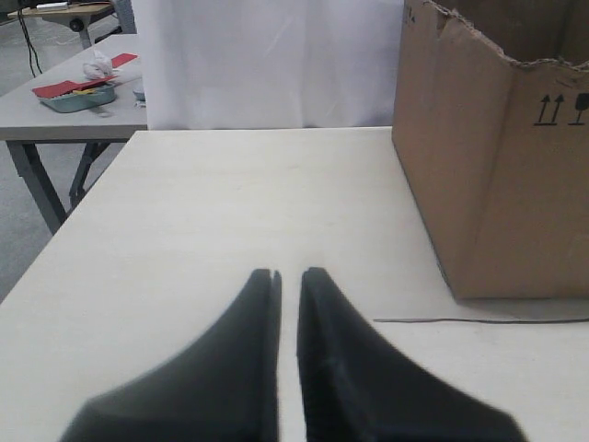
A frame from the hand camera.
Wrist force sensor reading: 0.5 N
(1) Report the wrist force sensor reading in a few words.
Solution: 0.5 N
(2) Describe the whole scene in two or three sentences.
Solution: A pale tabletop fills most of the view, with a tall open cardboard box standing on its right side and the dark fingers of a gripper at the bottom. Behind it is a white panel, and to the left another table holds a few items, including something red and a greyish-green tray-like object.
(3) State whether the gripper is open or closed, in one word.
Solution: Open
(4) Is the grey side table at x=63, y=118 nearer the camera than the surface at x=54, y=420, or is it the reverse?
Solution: The surface at x=54, y=420.
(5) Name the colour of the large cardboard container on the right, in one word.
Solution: Brown
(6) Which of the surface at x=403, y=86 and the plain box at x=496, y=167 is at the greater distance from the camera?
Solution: The surface at x=403, y=86.
